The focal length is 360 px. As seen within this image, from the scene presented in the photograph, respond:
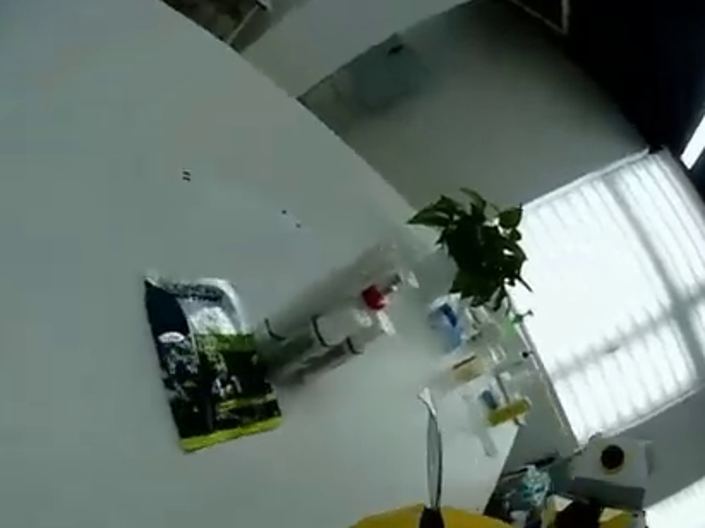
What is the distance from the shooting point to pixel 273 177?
613 millimetres

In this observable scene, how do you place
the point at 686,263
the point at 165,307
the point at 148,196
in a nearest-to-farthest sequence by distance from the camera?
the point at 165,307 < the point at 148,196 < the point at 686,263

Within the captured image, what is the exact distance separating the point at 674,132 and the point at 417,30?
8.198 ft

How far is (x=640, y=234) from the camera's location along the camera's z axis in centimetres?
191.7

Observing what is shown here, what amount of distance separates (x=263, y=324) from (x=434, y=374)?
52.6 centimetres

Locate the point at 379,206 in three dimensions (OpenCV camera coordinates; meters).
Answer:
(0.084, -0.187, 1.169)

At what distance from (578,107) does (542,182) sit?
784mm

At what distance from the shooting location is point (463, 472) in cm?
58.6

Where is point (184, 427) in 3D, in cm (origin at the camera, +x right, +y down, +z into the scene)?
(-13.4, 11.3, 23.4)

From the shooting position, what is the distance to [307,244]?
59.1cm

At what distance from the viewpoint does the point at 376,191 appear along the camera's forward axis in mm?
1253

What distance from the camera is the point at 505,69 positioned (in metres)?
2.586

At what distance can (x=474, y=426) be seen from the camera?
0.793m

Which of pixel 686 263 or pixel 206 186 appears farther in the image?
pixel 686 263

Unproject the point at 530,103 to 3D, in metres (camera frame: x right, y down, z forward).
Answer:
(1.303, -1.350, 2.434)

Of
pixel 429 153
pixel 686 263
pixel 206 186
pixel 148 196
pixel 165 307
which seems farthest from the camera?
pixel 429 153

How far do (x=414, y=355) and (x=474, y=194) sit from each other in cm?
69.5

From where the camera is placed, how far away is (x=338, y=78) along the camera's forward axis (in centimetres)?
331.0

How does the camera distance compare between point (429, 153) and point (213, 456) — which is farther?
point (429, 153)

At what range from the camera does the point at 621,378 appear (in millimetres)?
1796

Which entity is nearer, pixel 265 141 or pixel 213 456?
pixel 213 456

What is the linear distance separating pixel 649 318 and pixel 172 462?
102.40 inches

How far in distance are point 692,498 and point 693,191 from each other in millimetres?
2304
